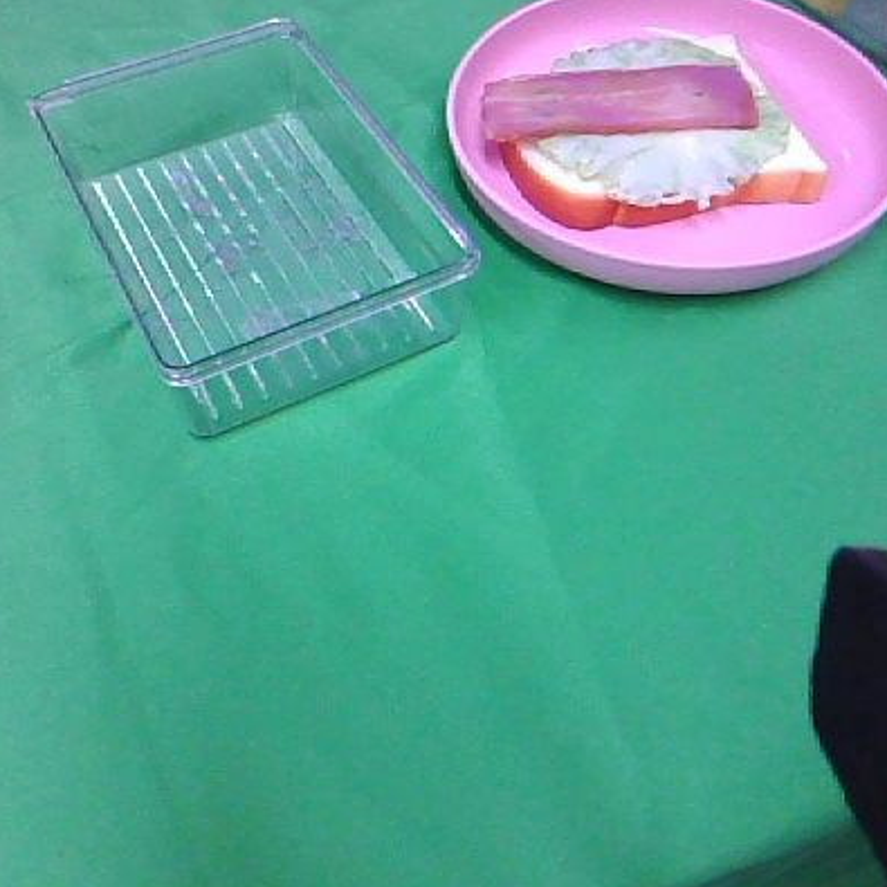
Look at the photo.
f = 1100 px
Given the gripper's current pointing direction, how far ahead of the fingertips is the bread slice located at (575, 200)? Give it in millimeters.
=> around 384 mm
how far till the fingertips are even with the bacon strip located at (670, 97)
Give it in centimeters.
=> around 42.1 cm
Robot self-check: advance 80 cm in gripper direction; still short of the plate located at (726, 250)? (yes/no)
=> no
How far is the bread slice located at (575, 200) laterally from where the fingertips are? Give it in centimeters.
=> 9.1 cm right
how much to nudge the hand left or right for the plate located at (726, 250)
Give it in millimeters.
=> 157 mm right
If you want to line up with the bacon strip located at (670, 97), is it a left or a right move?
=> right
